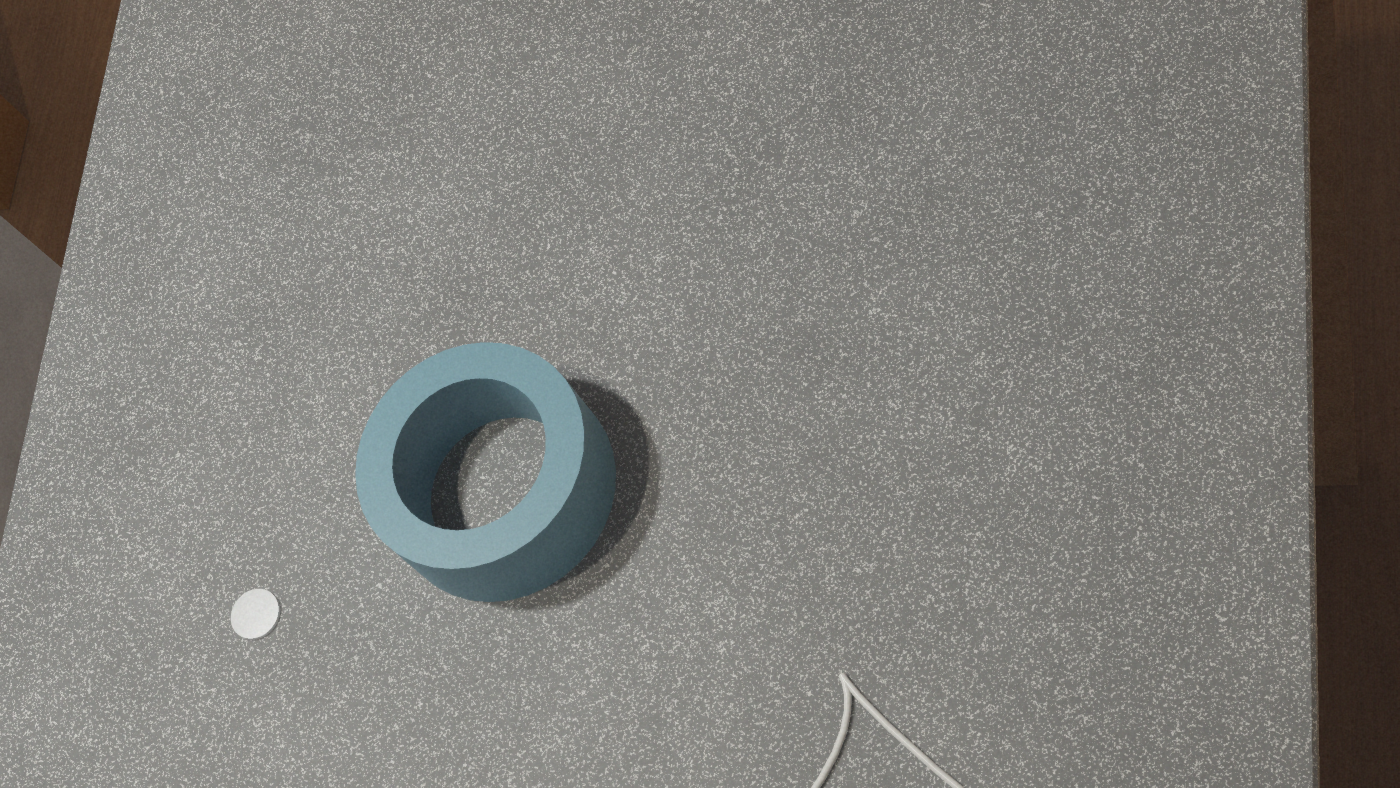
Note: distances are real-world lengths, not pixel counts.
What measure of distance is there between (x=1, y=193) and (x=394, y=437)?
4.800 feet

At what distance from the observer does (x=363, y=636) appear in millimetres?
1087

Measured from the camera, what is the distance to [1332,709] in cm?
182.0

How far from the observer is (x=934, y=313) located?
3.517ft

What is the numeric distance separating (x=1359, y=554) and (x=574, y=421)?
1.020m

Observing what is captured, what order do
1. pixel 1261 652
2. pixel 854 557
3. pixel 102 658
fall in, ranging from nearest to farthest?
1. pixel 1261 652
2. pixel 854 557
3. pixel 102 658

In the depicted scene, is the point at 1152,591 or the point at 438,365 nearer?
the point at 1152,591

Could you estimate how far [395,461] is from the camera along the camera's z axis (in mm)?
1068

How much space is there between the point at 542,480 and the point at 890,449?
0.161m

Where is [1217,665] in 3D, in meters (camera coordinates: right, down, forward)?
(0.220, 0.116, 0.969)

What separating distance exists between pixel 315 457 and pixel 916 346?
1.002 ft

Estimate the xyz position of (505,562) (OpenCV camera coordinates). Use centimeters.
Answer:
(-8.8, 7.7, 103.4)

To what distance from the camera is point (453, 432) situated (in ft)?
3.633

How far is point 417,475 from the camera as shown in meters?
1.092

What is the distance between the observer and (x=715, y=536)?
1057 millimetres

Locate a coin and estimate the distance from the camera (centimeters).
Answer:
[255, 614], 110.5 centimeters

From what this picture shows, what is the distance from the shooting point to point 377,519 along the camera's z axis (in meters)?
1.054
